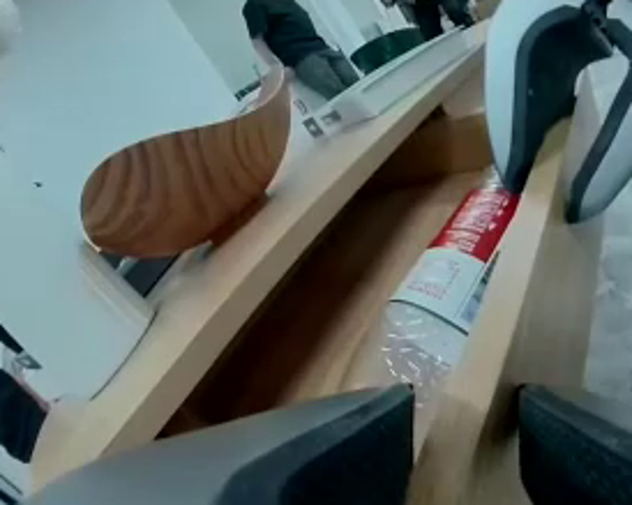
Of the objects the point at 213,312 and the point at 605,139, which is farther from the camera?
the point at 213,312

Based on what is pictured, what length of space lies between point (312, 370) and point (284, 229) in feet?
0.382

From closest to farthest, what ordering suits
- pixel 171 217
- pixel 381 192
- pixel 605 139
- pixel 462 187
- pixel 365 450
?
pixel 365 450 → pixel 605 139 → pixel 171 217 → pixel 462 187 → pixel 381 192

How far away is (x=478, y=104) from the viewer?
0.331 meters

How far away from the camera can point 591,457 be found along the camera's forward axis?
0.050 m

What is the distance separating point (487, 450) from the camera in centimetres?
8.4

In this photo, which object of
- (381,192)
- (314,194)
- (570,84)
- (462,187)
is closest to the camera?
(570,84)

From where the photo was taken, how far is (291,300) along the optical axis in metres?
0.365

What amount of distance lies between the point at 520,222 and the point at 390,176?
31.1cm

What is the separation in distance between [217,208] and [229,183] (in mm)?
23

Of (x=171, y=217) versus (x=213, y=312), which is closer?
(x=213, y=312)

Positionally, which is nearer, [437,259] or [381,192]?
[437,259]

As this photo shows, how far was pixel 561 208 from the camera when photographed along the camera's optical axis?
121 millimetres

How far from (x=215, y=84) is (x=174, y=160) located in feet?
9.159

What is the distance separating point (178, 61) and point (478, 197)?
2944 millimetres

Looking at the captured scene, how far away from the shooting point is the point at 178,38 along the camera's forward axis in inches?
98.87

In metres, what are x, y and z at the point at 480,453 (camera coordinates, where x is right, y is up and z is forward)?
(0.041, -0.057, 0.083)

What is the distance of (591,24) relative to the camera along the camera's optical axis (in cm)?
10.3

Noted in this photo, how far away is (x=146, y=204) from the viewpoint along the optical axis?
248 mm

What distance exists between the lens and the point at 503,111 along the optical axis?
0.139 m

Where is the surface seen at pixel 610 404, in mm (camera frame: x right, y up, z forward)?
(69, -42, 62)

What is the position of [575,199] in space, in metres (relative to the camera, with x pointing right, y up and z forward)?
(0.111, 0.023, 0.121)

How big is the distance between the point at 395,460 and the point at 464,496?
0.83 inches
